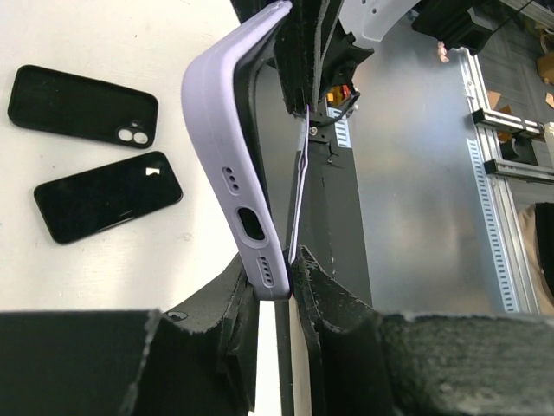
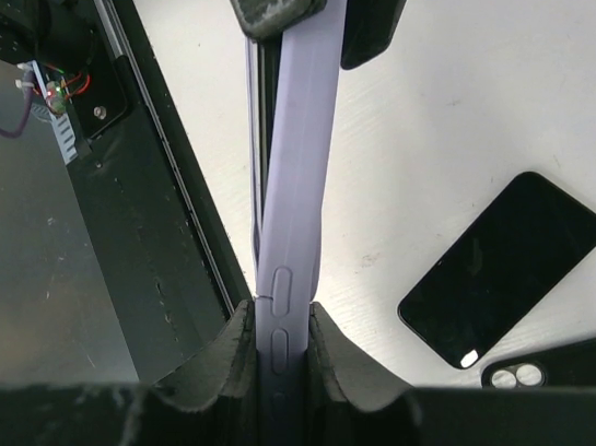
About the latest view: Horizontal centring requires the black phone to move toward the left.
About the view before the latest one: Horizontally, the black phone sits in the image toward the left.
